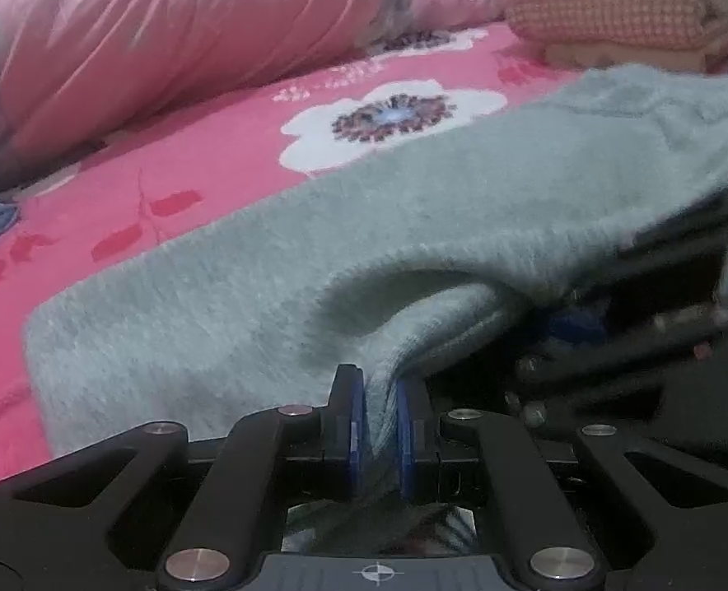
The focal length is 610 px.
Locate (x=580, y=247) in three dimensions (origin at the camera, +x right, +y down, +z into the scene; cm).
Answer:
(6.9, -1.5, 18.8)

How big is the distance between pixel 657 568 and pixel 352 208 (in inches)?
11.31

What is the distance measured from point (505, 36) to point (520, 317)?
86.5 centimetres

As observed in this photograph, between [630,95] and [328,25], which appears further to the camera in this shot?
[328,25]

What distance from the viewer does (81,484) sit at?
8.0 cm

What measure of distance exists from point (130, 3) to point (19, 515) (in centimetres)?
71.1

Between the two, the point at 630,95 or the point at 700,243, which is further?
the point at 630,95

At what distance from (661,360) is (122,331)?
228 millimetres

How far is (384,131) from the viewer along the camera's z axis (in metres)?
0.57

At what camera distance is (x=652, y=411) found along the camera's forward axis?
0.401 ft

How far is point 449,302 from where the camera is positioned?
173mm

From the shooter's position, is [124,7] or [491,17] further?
[491,17]

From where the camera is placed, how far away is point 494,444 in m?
0.10

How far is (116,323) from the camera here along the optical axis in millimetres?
277

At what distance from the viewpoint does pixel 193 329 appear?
0.27 metres

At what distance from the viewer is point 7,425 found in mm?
259

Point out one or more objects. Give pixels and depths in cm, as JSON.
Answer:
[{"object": "grey fleece garment", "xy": [461, 211], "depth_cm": 30.1}, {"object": "pink flowered bed sheet", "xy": [115, 227], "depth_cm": 49.3}]

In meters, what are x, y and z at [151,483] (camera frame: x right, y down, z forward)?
(-0.030, 0.027, 0.082)
